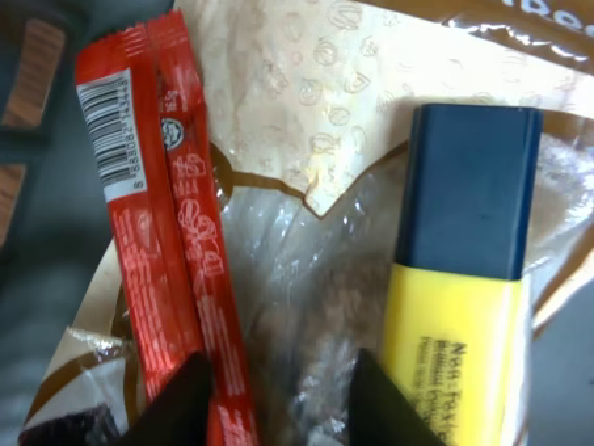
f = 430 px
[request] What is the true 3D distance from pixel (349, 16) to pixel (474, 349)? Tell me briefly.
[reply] Somewhere around 6.8 cm.
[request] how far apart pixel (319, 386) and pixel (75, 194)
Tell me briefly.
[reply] It's about 8.6 cm.
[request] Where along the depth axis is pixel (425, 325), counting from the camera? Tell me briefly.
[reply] I'd estimate 7.7 cm.
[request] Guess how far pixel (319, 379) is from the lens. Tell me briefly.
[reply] That's 9.4 cm.
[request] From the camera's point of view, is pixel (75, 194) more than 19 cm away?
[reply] Nope
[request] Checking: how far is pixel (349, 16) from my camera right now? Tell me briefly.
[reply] 8.5 cm or so.
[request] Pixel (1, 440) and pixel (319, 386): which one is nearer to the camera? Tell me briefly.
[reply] Pixel (319, 386) is closer to the camera.
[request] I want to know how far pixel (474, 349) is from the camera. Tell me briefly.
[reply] Close to 7.7 cm.
